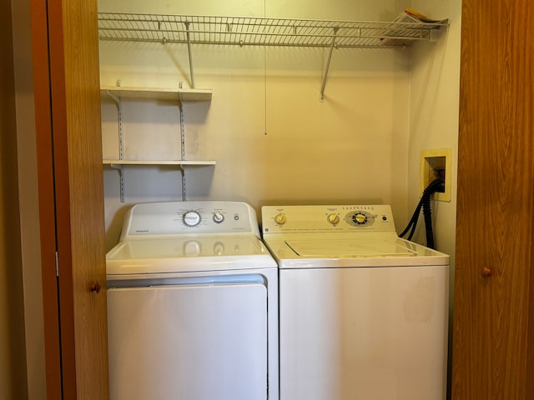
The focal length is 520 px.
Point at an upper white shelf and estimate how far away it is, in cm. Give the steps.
Location: (261, 30)
Edge pixels: (98, 27), (446, 25)
Size in pixels = sqrt((446 - 98)^2 + (27 - 25)^2) = 348 px
Real size: about 160.9 cm
Distance = focal length * real size / size in pixels = 520 * 160.9 / 348 = 240.4 cm
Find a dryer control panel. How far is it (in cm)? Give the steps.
Location: (190, 219)
Edge pixels: (125, 221), (255, 217)
Size in pixels = sqrt((255 - 125)^2 + (221 - 217)^2) = 130 px
Real size: about 59.2 cm
Distance = focal length * real size / size in pixels = 520 * 59.2 / 130 = 236.8 cm
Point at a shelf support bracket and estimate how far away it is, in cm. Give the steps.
Location: (120, 142)
Edge pixels: (117, 81), (123, 202)
Size in pixels = sqrt((123 - 117)^2 + (202 - 81)^2) = 121 px
Real size: about 56.8 cm
Distance = focal length * real size / size in pixels = 520 * 56.8 / 121 = 244.1 cm
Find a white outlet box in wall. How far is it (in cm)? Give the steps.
Location: (435, 168)
Edge pixels: (433, 149), (439, 200)
Size in pixels = sqrt((439 - 433)^2 + (200 - 149)^2) = 51 px
Real size: about 23.8 cm
Distance = focal length * real size / size in pixels = 520 * 23.8 / 51 = 242.7 cm
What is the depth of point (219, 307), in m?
1.843
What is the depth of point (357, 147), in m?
2.574
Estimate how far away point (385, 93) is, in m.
2.571
